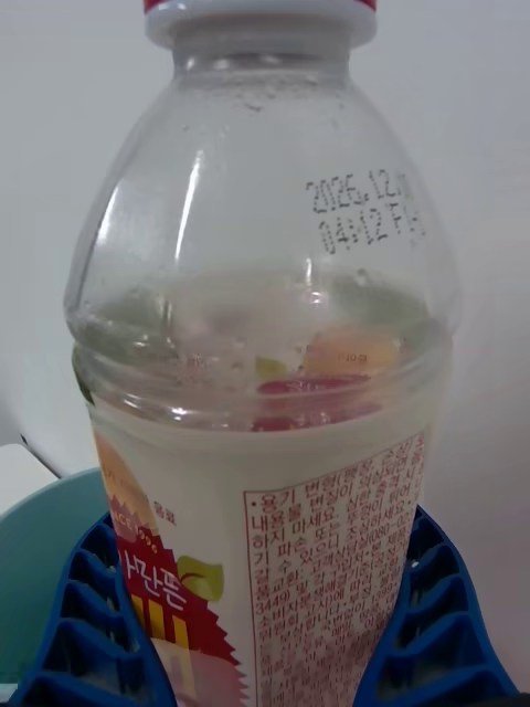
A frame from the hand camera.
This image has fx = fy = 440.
What's the range from the camera to pixel 44,186?
It's about 35.5 cm away.
distance pixel 52,52 and pixel 34,603
approx 37.5 cm
What's the depth of pixel 34,603 in this frame?
30.6 cm.
